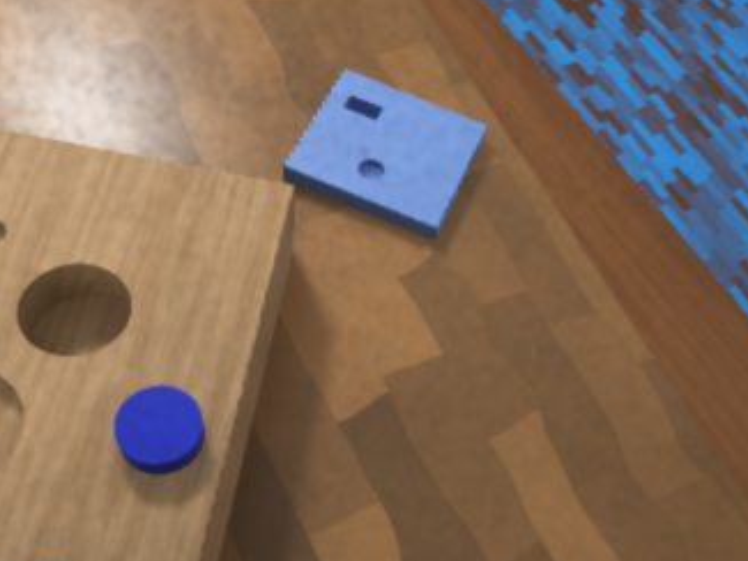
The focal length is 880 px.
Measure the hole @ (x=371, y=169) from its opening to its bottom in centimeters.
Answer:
0.4
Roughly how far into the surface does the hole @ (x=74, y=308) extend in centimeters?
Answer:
1.8
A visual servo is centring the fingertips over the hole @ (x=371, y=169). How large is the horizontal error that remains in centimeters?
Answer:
22.1
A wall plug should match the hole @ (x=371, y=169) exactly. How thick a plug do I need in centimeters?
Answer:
1.0
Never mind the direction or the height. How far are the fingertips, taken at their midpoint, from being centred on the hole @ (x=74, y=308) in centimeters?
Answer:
16.2
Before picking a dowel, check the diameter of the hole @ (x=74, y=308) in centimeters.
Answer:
3.2
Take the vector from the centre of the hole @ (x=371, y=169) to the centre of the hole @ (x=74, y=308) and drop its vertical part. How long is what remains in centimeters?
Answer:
12.5
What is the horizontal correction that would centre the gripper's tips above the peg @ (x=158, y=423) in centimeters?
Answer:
11.2
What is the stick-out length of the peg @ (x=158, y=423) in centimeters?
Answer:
0.8
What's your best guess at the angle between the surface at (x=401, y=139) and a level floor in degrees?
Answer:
0
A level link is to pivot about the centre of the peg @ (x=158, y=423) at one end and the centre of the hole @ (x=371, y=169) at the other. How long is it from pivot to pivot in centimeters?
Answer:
14.1
